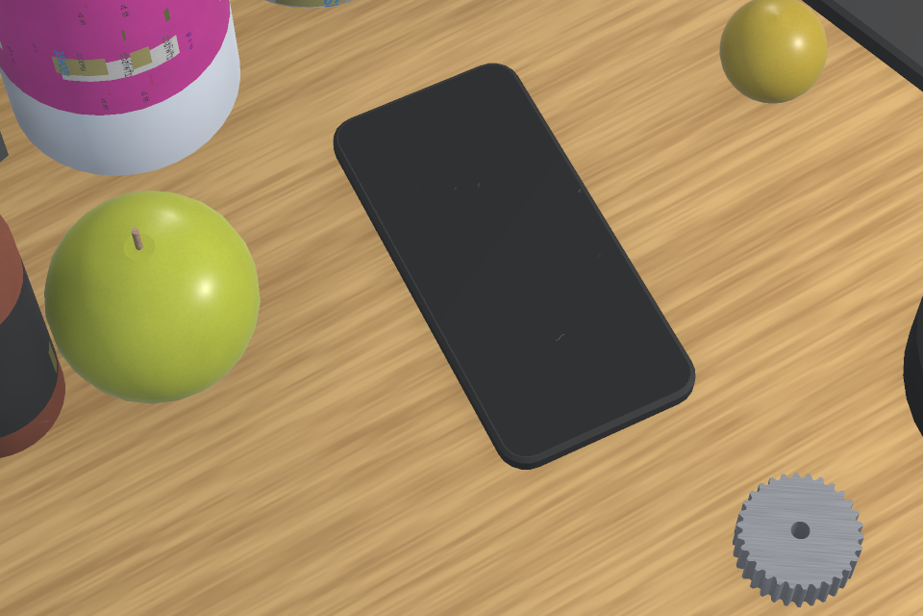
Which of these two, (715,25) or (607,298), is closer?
(607,298)

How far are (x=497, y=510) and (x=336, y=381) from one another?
0.247ft

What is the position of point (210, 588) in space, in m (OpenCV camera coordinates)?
(-0.084, 0.094, 0.728)

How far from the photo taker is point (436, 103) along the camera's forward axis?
2.664 feet

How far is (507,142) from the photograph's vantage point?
2.635ft

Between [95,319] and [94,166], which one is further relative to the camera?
[94,166]

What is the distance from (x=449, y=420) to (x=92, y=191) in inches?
6.41

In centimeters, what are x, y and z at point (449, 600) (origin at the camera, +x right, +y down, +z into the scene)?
(-0.4, 9.7, 72.5)

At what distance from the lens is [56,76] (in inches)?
29.70

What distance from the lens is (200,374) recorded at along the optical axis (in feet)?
2.381

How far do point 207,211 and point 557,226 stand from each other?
0.131 metres

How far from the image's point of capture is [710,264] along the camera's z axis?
0.787m

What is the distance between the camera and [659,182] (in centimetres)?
80.4

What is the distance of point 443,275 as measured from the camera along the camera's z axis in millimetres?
776

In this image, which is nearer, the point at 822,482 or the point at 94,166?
the point at 822,482

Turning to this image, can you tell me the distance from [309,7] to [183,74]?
83 mm

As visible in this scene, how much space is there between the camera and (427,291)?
0.773 meters
